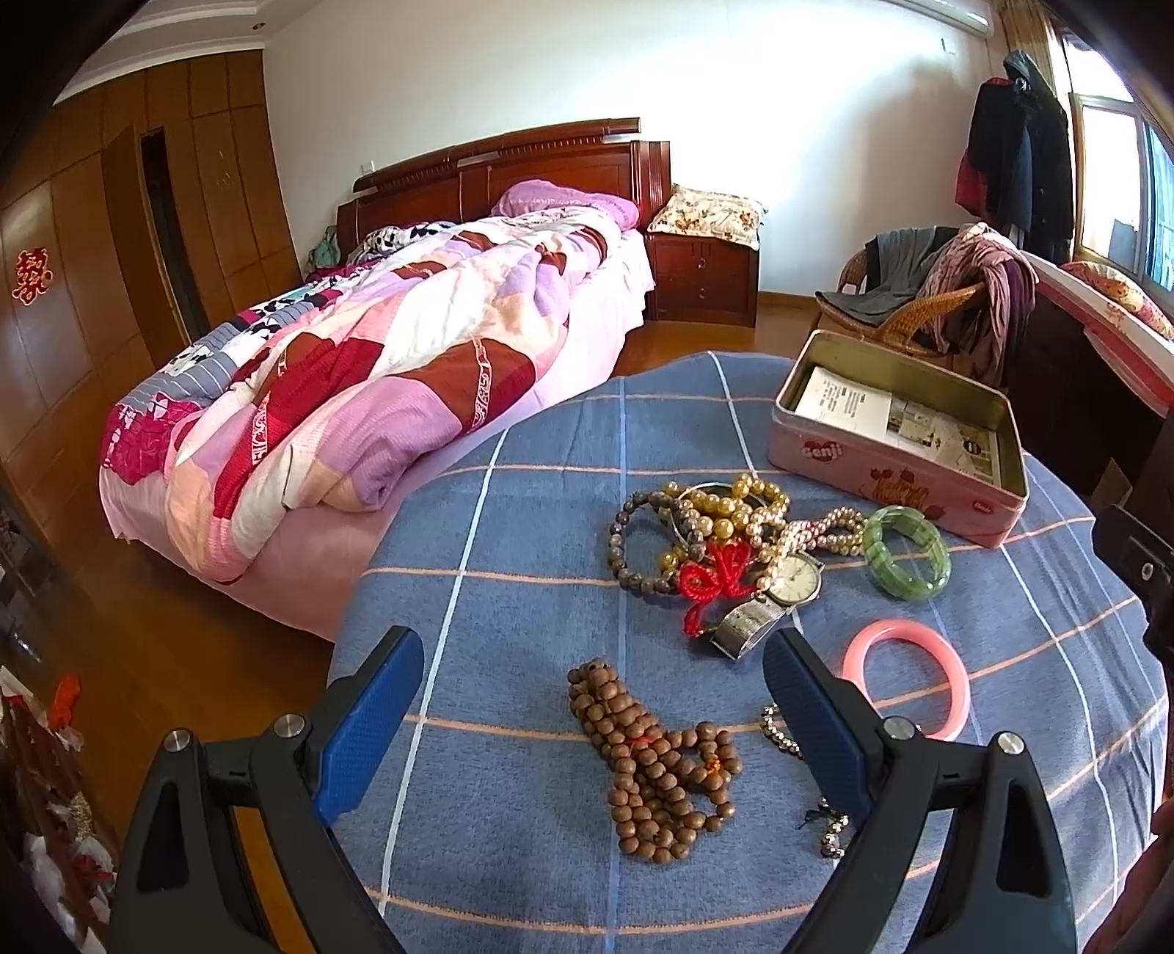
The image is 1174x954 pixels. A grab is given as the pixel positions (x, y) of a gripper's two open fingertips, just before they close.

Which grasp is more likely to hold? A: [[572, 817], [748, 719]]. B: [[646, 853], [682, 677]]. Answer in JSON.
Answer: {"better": "A", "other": "slips"}

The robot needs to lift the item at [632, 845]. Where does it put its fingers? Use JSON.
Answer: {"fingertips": [[569, 791], [754, 726]]}

